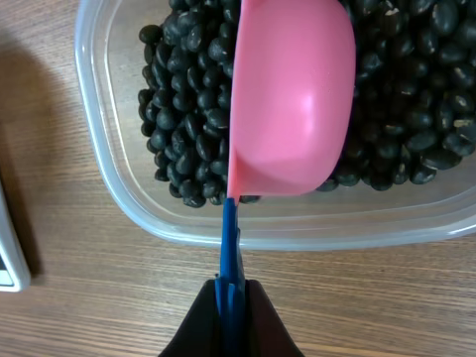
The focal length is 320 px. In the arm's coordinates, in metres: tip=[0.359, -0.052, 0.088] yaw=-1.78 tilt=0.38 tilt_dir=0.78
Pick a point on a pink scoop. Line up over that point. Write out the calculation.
Pink scoop: at (295, 55)
Where the gripper would land: (288, 200)
Error right in the image ≈ 0.012 m
Error up in the image ≈ 0.070 m
Image right, in the arm's axes = (cos(yaw), sin(yaw)) = (cos(-1.78), sin(-1.78)) = (-0.208, -0.978)
Image up, in the arm's axes = (-sin(yaw), cos(yaw)) = (0.978, -0.208)
Move = error right · image right + error up · image up = 0.012 · (-0.208, -0.978) + 0.070 · (0.978, -0.208) = (0.066, -0.026) m
New position = tip + move = (0.359, -0.052) + (0.066, -0.026) = (0.425, -0.078) m
Distance to move = √(0.066² + (-0.026)²) = 0.071 m
Lined up before moving (within 0.02 m)? 0.071 ≥ 0.02, so no
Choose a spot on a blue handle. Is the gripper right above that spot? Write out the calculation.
Blue handle: at (231, 281)
Where the gripper would land: (288, 200)
Error right in the image ≈ 0.003 m
Error up in the image ≈ 0.013 m (measured parallel to the ground, though from here the point appears below the landing spot)
Image right, in the arm's axes = (cos(yaw), sin(yaw)) = (cos(-1.78), sin(-1.78)) = (-0.208, -0.978)
Image up, in the arm's axes = (-sin(yaw), cos(yaw)) = (0.978, -0.208)
Move = error right · image right + error up · image up = 0.003 · (-0.208, -0.978) + 0.013 · (0.978, -0.208) = (0.012, -0.006) m
New position = tip + move = (0.359, -0.052) + (0.012, -0.006) = (0.371, -0.058) m
Distance to move = √(0.012² + (-0.006)²) = 0.013 m
Lined up (within 0.02 m)? 0.013 < 0.02, so yes
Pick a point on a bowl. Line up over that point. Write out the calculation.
Bowl: at (354, 217)
Where the gripper would land: (288, 200)
Error right in the image ≈ 0.036 m
Error up in the image ≈ -0.006 m
Image right, in the arm's axes = (cos(yaw), sin(yaw)) = (cos(-1.78), sin(-1.78)) = (-0.208, -0.978)
Image up, in the arm's axes = (-sin(yaw), cos(yaw)) = (0.978, -0.208)
Move = error right · image right + error up · image up = 0.036 · (-0.208, -0.978) + (-0.006) · (0.978, -0.208) = (-0.013, -0.034) m
New position = tip + move = (0.359, -0.052) + (-0.013, -0.034) = (0.346, -0.086) m
Distance to move = √((-0.013)² + (-0.034)²) = 0.036 m
Lined up before moving (within 0.02 m)? 0.036 ≥ 0.02, so no
